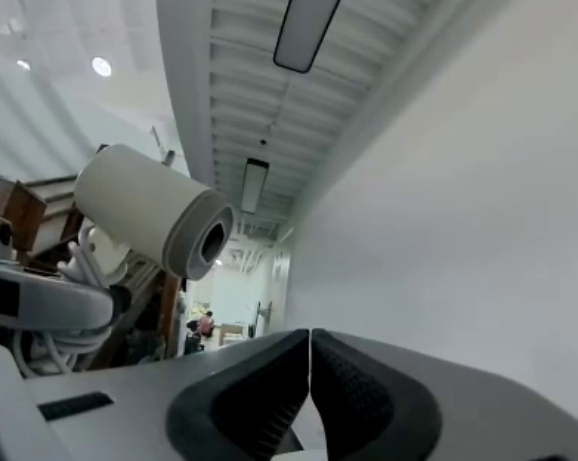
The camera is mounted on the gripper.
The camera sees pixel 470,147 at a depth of 459 mm.
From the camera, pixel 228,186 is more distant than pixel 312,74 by 1569 mm.
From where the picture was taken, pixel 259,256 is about 3326 mm away.
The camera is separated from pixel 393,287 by 699 mm.
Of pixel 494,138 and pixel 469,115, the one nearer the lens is pixel 494,138.
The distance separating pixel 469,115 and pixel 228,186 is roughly 2688 mm.
